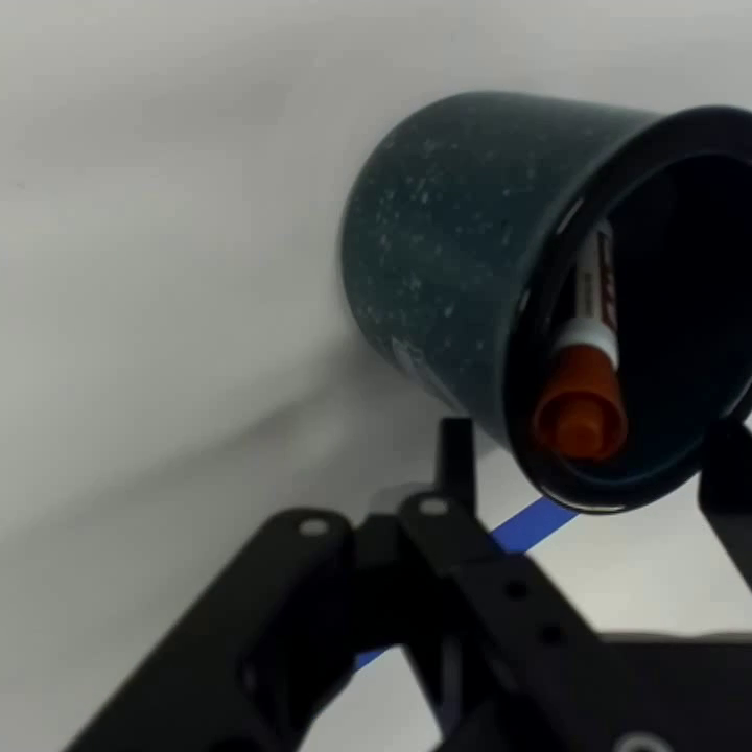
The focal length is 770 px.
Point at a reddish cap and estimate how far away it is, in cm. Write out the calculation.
Location: (580, 426)
Opposite edges: (566, 457), (608, 357)
Size in the image = sqrt((608 - 566)^2 + (457 - 357)^2) = 108 px
Actual size ≈ 2.4 cm
Depth = focal length * actual size / size in the image = 770 * 2.4 / 108 = 17.1 cm
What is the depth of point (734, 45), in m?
0.285
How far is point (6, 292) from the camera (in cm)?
18.2
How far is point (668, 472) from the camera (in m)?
0.202
